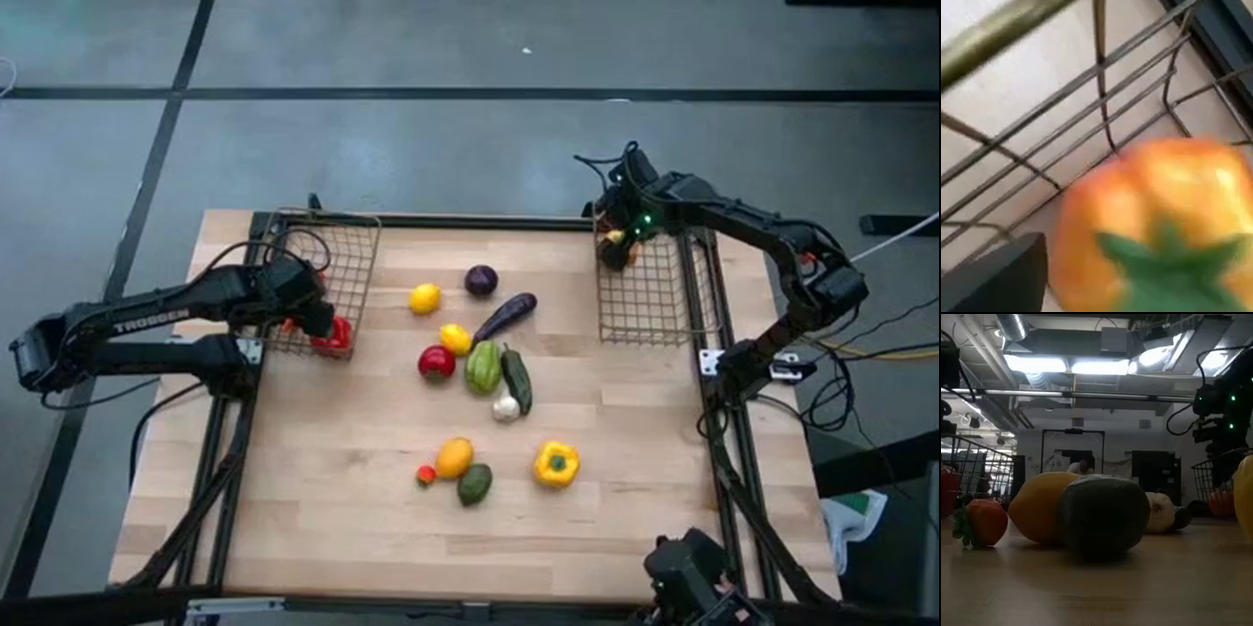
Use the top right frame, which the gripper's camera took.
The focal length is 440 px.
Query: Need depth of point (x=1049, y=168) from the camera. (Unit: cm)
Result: about 18.9 cm
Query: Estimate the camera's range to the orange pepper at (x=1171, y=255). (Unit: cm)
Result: about 11.2 cm
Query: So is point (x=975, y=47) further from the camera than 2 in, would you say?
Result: yes
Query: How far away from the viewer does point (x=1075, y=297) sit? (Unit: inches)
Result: about 4.7 in
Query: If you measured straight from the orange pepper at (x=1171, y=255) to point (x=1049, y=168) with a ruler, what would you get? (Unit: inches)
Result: about 3.5 in
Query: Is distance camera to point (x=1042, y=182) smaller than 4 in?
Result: no
